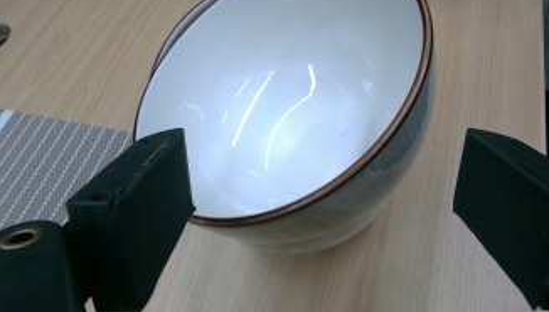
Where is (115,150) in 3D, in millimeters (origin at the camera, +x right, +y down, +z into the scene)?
(-120, -4, 286)

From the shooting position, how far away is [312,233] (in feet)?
0.496

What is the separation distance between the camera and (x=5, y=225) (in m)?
0.275

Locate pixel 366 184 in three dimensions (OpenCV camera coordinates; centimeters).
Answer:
(3.6, 1.1, 13.9)

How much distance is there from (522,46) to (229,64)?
20.3cm

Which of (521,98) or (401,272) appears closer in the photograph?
(401,272)

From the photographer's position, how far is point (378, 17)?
0.171m

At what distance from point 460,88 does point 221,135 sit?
16.3 centimetres

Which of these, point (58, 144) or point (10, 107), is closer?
point (58, 144)

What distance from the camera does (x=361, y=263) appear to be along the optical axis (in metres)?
0.201

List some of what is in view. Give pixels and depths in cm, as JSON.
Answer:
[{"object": "bowl", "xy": [298, 105], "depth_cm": 19.8}]

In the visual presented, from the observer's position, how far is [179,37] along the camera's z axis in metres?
0.199

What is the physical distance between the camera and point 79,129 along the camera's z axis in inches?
12.03

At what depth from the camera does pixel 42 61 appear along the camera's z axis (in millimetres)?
360

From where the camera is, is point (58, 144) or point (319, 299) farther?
point (58, 144)

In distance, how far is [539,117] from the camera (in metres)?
0.214

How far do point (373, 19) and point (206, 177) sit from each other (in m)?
0.112
